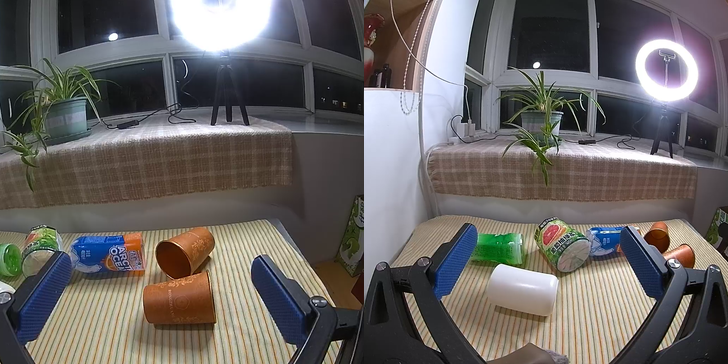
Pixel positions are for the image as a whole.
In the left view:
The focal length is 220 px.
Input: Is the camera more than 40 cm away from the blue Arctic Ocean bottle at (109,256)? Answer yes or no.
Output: No
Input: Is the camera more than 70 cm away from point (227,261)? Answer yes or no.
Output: No
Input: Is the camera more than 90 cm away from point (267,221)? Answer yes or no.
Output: No
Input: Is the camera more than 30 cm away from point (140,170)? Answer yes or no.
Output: Yes
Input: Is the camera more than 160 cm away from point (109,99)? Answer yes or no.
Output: No
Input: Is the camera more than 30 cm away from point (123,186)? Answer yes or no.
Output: Yes
